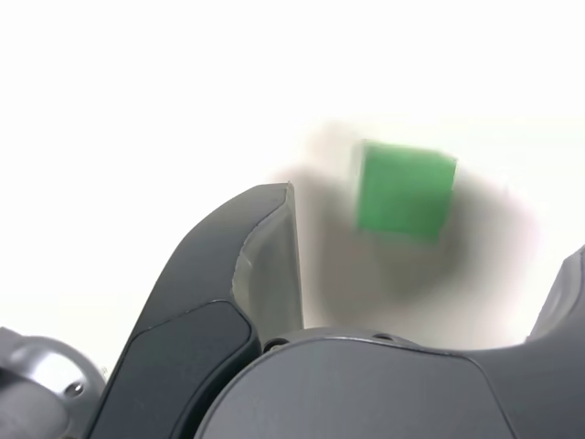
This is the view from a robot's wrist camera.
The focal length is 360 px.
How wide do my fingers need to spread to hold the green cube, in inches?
approximately 1.6 inches
